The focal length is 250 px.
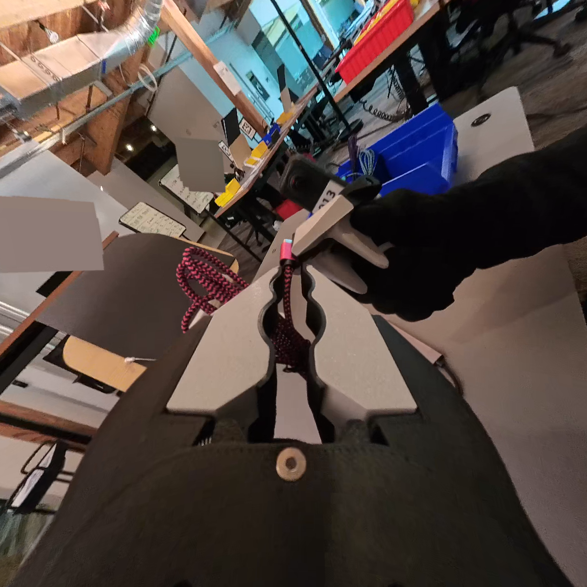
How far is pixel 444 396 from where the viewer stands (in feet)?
0.216

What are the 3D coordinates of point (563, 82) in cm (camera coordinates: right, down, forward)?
(148.2, -116.0, 135.1)

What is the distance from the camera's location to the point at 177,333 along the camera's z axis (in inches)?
19.02

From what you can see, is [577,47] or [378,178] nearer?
[378,178]

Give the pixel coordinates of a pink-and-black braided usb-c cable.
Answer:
(287, 295)

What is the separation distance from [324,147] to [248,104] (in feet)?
4.713

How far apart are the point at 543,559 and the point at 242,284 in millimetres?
130

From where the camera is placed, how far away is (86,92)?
4092 mm

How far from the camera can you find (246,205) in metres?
2.817

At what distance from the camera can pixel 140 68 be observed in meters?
4.268

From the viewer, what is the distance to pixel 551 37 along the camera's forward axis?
1647mm

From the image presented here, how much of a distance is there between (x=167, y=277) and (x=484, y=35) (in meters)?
2.726

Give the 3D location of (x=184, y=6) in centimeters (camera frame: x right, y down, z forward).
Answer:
(-162.6, -427.4, 366.5)

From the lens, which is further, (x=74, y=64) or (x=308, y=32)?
(x=308, y=32)

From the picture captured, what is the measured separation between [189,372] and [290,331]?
0.065 m

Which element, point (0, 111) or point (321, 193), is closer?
point (321, 193)

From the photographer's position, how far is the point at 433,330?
1.094 feet

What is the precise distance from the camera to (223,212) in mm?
2688
